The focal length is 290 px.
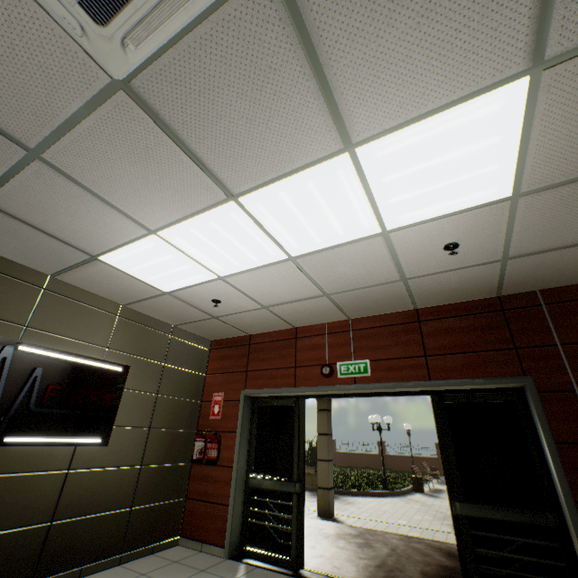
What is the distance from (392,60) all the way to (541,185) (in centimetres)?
157

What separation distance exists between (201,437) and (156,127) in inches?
188

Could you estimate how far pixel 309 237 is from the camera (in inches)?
111

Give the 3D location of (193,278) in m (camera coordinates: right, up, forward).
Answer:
(-1.20, 0.13, 3.64)

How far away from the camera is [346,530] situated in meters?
5.50

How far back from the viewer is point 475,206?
7.84 feet

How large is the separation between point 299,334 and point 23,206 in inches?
152

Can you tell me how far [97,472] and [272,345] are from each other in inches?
117

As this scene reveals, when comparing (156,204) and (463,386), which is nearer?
(156,204)

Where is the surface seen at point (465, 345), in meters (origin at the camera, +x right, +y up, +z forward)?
(2.29, -0.73, 3.75)

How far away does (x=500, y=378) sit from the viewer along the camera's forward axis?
3.42 m

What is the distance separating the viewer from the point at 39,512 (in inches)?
126

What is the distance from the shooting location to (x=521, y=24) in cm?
134

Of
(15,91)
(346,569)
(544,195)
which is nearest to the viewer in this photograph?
(15,91)

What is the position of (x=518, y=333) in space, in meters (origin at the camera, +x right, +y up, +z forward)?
(2.81, -0.55, 3.53)

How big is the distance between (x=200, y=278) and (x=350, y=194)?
2.18 metres

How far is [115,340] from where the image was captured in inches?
169

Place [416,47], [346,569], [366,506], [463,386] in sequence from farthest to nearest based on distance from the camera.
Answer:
[366,506] > [346,569] > [463,386] > [416,47]

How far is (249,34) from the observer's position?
1.41 meters

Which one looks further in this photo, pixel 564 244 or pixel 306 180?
pixel 564 244

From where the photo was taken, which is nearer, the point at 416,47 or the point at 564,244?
the point at 416,47

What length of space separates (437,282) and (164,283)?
11.3ft

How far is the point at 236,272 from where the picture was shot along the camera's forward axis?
3467 millimetres
